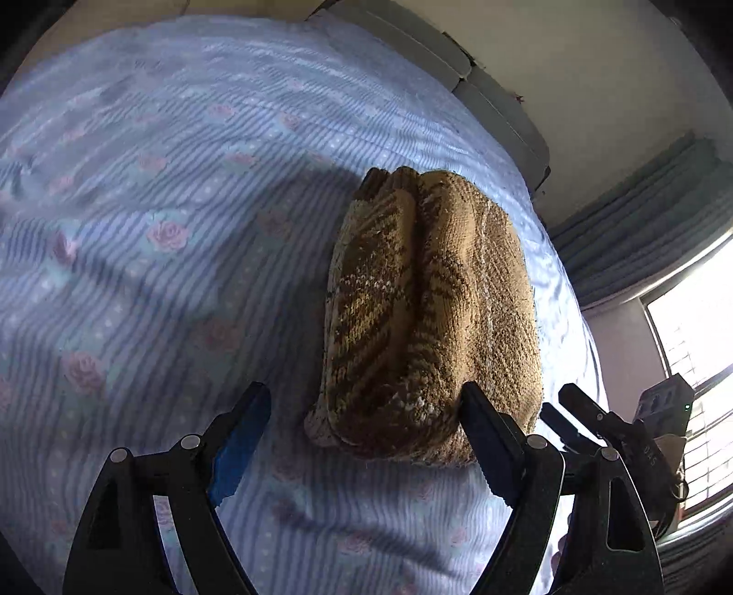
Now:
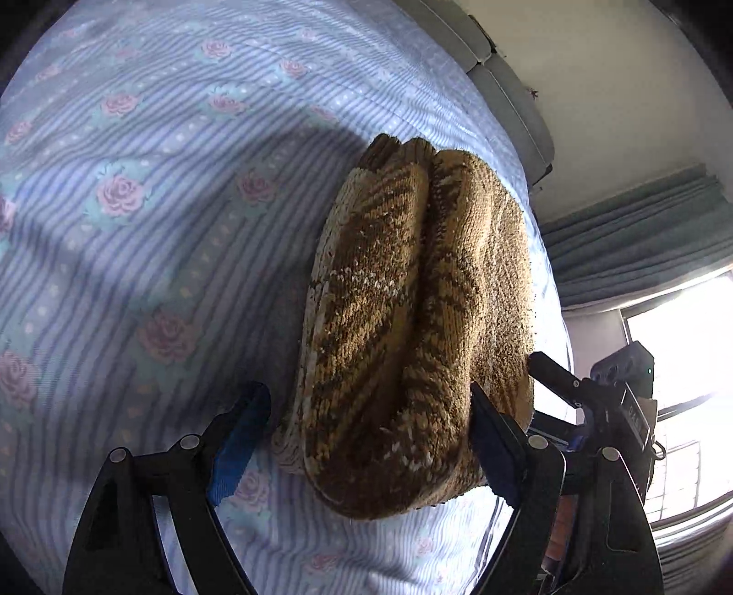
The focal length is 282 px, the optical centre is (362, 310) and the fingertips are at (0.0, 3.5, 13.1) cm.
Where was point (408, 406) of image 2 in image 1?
[407, 371]
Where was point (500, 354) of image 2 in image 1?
[497, 336]
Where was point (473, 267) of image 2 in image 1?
[458, 263]
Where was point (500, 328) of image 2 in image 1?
[495, 315]
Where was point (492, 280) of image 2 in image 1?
[482, 276]
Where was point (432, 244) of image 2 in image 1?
[423, 251]
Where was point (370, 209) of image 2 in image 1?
[366, 231]
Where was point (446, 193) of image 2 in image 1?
[430, 209]
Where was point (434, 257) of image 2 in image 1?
[425, 261]
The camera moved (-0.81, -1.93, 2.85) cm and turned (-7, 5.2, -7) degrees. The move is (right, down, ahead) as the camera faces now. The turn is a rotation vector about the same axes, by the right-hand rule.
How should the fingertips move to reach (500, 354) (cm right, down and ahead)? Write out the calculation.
Match in image 1: (497, 336)
Lens distortion: small
Corrected for the turn = (497, 336) rotated by (7, -5.2, 7) degrees = (464, 315)
Parallax in y = 315 - 354 = -39 px
Pixels from centre = 315 - 310 = 5 px
Depth = (focal length · move down - pixels from centre · move ahead) / parallax = (282 · (-1.93) - 5 · 2.85) / (-39) = (-544.26 - 14.25) / (-39) = -558.51 / (-39) = 14.3 cm
Right of the camera ≈ 7.7 cm
Down from the camera ≈ 2.4 cm
Offset = (right, down, depth) - fingertips = (7.7, 2.4, 14.3) - (0.0, 3.5, 13.1) = (7.7, -1.1, 1.2) cm
Between the fingers? no
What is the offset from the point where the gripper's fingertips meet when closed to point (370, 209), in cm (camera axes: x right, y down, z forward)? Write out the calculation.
Match in image 1: (366, 231)
Lens distortion: small
Corrected for the turn = (366, 231) rotated by (7, -5.2, 7) degrees = (352, 192)
Parallax in x = 352 - 370 = -18 px
Pixels from centre = 352 - 362 = -10 px
Depth = (focal length · move right - pixels from centre · move ahead) / parallax = (282 · (-0.81) - (-10) · 2.85) / (-18) = (-228.42 - (-28.5)) / (-18) = -199.92 / (-18) = 11.1 cm
Right of the camera = (x - centre x) · depth / focal length = (370 - 362) · 11.1 / 282 = 0.3 cm
Down from the camera = (y - centre y) · depth / focal length = (209 - 310) · 11.1 / 282 = -4.0 cm
Offset = (right, down, depth) - fingertips = (0.3, -4.0, 11.1) - (0.0, 3.5, 13.1) = (0.3, -7.5, -2.0) cm
Between the fingers? no
